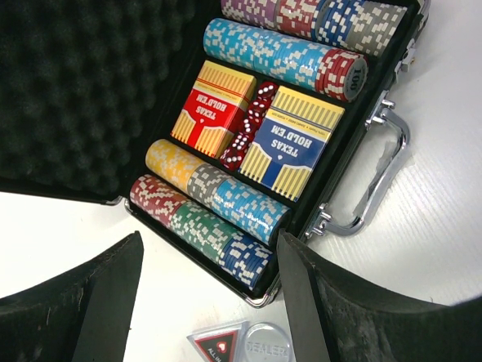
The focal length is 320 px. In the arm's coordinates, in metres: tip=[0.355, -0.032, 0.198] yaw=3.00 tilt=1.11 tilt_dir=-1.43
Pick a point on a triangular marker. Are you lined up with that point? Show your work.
Triangular marker: pixel (217, 345)
Going straight down, the gripper lands at: (311, 245)
Offset right in the image: about -0.101 m
Offset up in the image: about -0.101 m
Image right, in the arm's axes = (cos(yaw), sin(yaw)) = (cos(3.00), sin(3.00)) = (-0.990, 0.141)
Image up, in the arm's axes = (-sin(yaw), cos(yaw)) = (-0.141, -0.990)
Move = offset right * image right + offset up * image up = -0.101 * (-0.990, 0.141) + (-0.101) * (-0.141, -0.990) = (0.114, 0.086) m
New position = tip + move = (0.355, -0.032) + (0.114, 0.086) = (0.469, 0.054) m
Length of the move = sqrt(0.114^2 + 0.086^2) = 0.143 m
Lined up (within 0.02 m)? 0.143 >= 0.02, so no
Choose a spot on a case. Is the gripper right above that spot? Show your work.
Case: pixel (72, 85)
Going straight down, the gripper lands at: (311, 245)
Offset right in the image: about -0.169 m
Offset up in the image: about 0.144 m
Image right, in the arm's axes = (cos(yaw), sin(yaw)) = (cos(3.00), sin(3.00)) = (-0.990, 0.141)
Image up, in the arm's axes = (-sin(yaw), cos(yaw)) = (-0.141, -0.990)
Move = offset right * image right + offset up * image up = -0.169 * (-0.990, 0.141) + 0.144 * (-0.141, -0.990) = (0.147, -0.166) m
New position = tip + move = (0.355, -0.032) + (0.147, -0.166) = (0.502, -0.198) m
Length of the move = sqrt(0.147^2 + (-0.166)^2) = 0.222 m
Lined up (within 0.02 m)? 0.222 >= 0.02, so no
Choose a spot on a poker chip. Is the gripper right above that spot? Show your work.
Poker chip: pixel (294, 60)
Going straight down, the gripper lands at: (311, 245)
Offset right in the image: about 0.008 m, after correcting for the viewing angle (in raw pixels, the point is left of the landing spot)
Offset up in the image: about 0.162 m
Image right, in the arm's axes = (cos(yaw), sin(yaw)) = (cos(3.00), sin(3.00)) = (-0.990, 0.141)
Image up, in the arm's axes = (-sin(yaw), cos(yaw)) = (-0.141, -0.990)
Move = offset right * image right + offset up * image up = 0.008 * (-0.990, 0.141) + 0.162 * (-0.141, -0.990) = (-0.031, -0.159) m
New position = tip + move = (0.355, -0.032) + (-0.031, -0.159) = (0.324, -0.191) m
Length of the move = sqrt((-0.031)^2 + (-0.159)^2) = 0.162 m
Lined up (within 0.02 m)? 0.162 >= 0.02, so no
